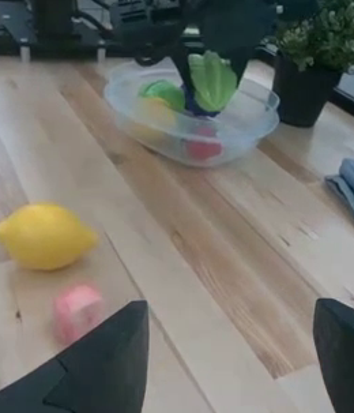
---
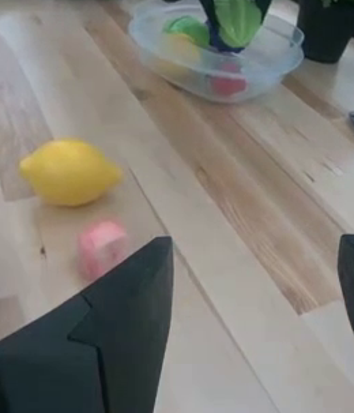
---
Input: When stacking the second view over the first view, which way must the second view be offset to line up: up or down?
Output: down
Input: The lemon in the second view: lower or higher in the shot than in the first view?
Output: higher
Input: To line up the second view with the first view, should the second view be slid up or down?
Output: down
